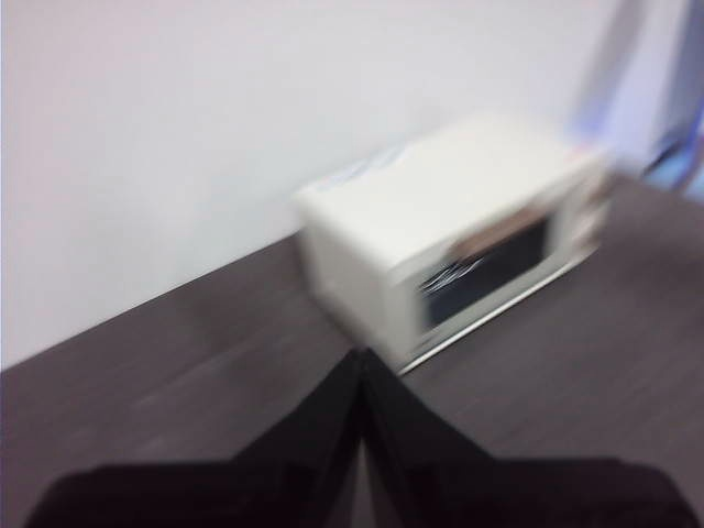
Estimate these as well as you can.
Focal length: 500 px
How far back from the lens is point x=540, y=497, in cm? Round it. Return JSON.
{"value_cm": 5}

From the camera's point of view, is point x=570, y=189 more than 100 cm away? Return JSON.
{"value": false}

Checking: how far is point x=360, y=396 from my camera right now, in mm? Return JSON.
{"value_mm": 109}

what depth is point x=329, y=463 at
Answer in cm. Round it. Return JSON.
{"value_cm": 8}

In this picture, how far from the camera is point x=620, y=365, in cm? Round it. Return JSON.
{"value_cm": 61}

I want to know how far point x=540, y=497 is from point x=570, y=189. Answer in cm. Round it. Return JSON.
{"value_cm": 63}

